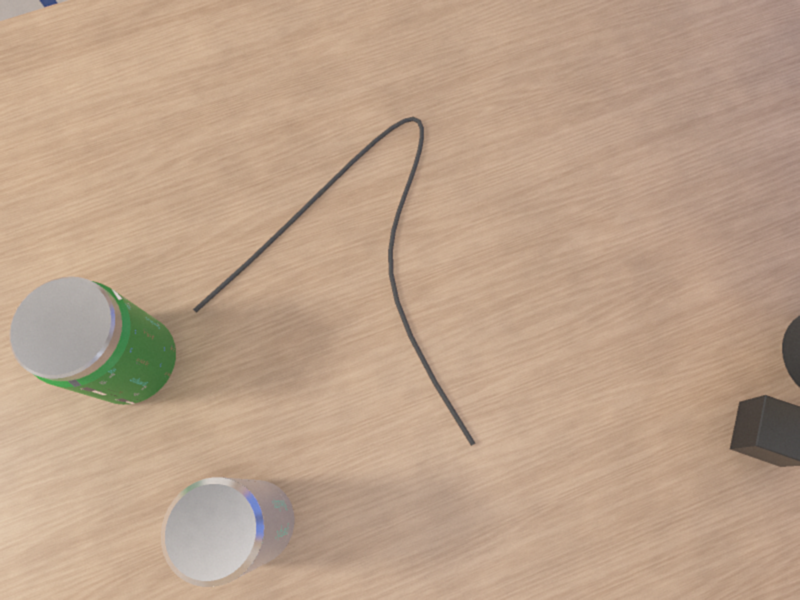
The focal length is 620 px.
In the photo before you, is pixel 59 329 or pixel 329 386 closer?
pixel 59 329

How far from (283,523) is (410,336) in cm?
18.7

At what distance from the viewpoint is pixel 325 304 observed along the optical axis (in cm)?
56.5

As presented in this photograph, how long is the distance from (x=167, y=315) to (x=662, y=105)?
521mm

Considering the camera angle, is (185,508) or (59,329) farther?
(59,329)

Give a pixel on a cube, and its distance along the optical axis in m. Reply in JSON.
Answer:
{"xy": [768, 431], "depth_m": 0.486}

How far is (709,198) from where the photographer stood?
592 millimetres

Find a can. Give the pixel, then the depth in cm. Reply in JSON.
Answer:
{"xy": [225, 529], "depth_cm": 39.5}

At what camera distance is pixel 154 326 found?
0.510m

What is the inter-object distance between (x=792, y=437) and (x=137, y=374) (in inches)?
20.22

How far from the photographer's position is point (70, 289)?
1.457 feet

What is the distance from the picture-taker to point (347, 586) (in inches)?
19.53

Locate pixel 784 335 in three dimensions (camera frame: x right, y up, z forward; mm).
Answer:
(341, -31, 551)

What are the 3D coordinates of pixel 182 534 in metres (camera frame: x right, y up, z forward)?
(-0.138, -0.149, 0.394)

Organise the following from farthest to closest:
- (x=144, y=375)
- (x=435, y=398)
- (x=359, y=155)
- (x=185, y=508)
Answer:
(x=359, y=155) > (x=435, y=398) > (x=144, y=375) > (x=185, y=508)

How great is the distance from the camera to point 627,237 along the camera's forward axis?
581 millimetres

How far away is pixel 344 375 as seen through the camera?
54.6 centimetres

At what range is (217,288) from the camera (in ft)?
1.856

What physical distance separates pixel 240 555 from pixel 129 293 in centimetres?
28.6
